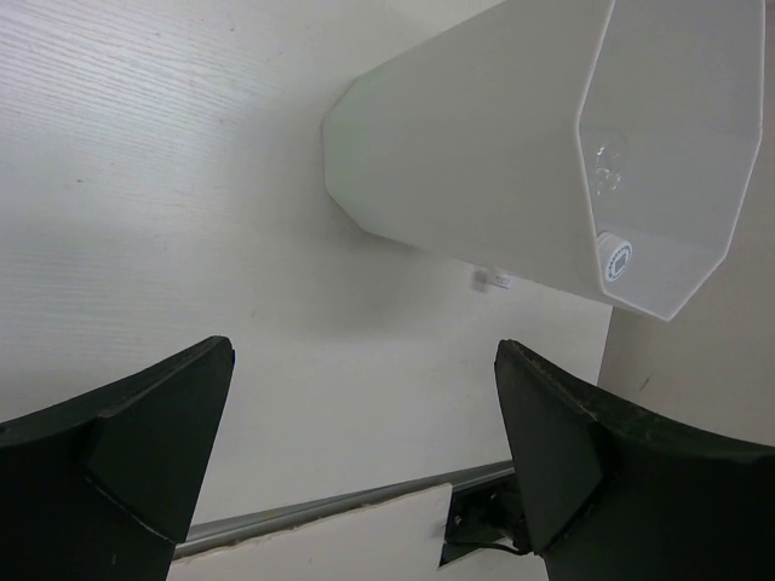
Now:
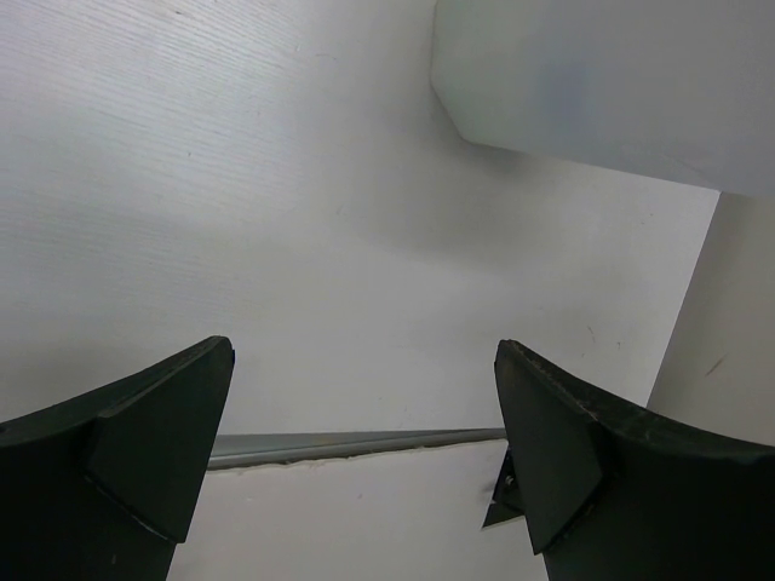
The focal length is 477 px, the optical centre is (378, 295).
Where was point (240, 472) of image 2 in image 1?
[188, 560]
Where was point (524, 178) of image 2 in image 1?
[430, 251]
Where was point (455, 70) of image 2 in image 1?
[342, 183]
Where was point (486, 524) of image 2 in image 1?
[442, 563]
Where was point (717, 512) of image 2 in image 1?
on the gripper
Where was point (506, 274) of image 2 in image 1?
[426, 337]
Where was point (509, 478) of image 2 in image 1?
[457, 518]
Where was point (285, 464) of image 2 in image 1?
[232, 545]
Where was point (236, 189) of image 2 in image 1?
[153, 316]
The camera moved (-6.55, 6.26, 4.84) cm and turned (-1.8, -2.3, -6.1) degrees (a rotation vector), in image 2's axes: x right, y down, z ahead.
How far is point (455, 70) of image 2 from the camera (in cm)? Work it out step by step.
In image 1: (342, 183)
Lens distortion: small
With the camera's turn undone = (342, 183) rotated by (1.8, 2.3, 6.1) degrees = (374, 165)
Disparity in y = 165 − 70 = 95 px
Pixels from centre = 165 − 295 = -130 px
Depth = (focal length × move down − pixels from centre × move ahead) ÷ disparity = (477 × 6.26 − (-130) × 4.84) ÷ 95 = (2986.02 − (-629.2)) ÷ 95 = 3615.22 ÷ 95 = 38.1 cm
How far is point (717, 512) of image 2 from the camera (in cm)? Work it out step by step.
In image 1: it moves with the camera, so can't triangulate
Depth ≈ 5.4 cm
